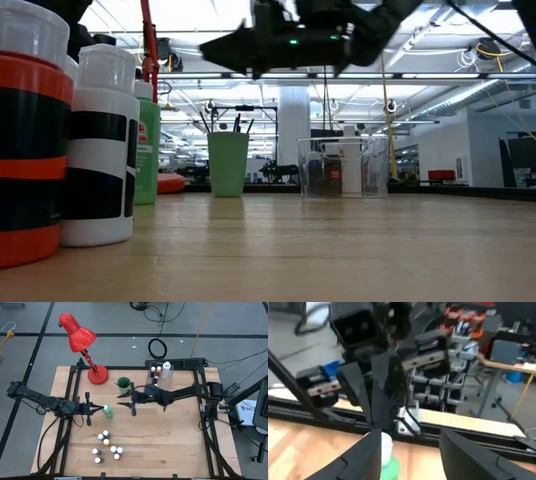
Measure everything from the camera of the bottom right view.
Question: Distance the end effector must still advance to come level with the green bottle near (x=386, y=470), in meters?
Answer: 0.071 meters in the pointing direction.

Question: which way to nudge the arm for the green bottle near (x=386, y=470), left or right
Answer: Left.

